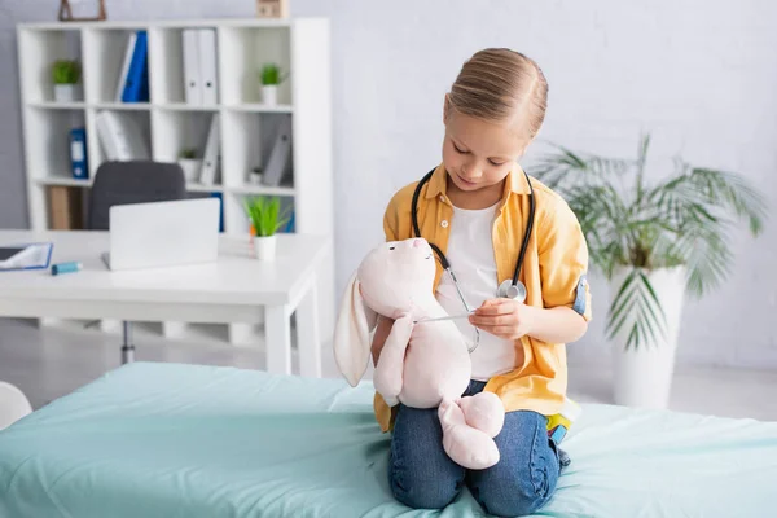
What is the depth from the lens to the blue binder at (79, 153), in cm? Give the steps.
Edge pixels: (76, 128), (79, 179)
Physical size parallel to the image plane: about 21.9 cm
Apparent size = sqrt((79 - 76)^2 + (179 - 128)^2) = 51 px
Focal length: about 940 px
Depth = focal length * physical size / apparent size = 940 * 21.9 / 51 = 403.6 cm
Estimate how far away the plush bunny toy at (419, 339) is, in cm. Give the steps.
Edge pixels: (378, 245), (481, 469)
Physical size parallel to the image plane: about 41.8 cm
Apparent size = sqrt((481 - 378)^2 + (469 - 245)^2) = 247 px
Depth = focal length * physical size / apparent size = 940 * 41.8 / 247 = 159.1 cm
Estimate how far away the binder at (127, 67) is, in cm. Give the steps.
Edge pixels: (134, 32), (117, 101)
Physical size parallel to the image plane: about 28.9 cm
Apparent size = sqrt((134 - 117)^2 + (101 - 32)^2) = 71 px
Depth = focal length * physical size / apparent size = 940 * 28.9 / 71 = 382.6 cm
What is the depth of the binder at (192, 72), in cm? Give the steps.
Edge pixels: (189, 29), (193, 105)
Physical size parallel to the image plane: about 30.0 cm
Apparent size = sqrt((193 - 189)^2 + (105 - 29)^2) = 76 px
Depth = focal length * physical size / apparent size = 940 * 30.0 / 76 = 371.1 cm
